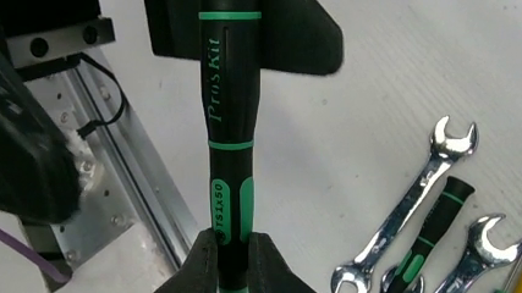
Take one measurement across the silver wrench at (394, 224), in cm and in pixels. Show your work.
Physical size: about 12.7 cm
Opposite edges: (353, 284), (454, 138)
Size in the image = sqrt((454 - 353)^2 + (284 - 138)^2) = 178 px
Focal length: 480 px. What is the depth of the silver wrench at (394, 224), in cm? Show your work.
Distance from the camera = focal length * physical size / size in the image = 480 * 12.7 / 178 = 34.2 cm
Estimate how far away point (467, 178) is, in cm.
33.5
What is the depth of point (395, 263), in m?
0.344
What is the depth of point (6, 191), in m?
0.079
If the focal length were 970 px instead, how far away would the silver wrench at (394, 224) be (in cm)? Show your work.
Distance from the camera = focal length * physical size / size in the image = 970 * 12.7 / 178 = 69.2 cm
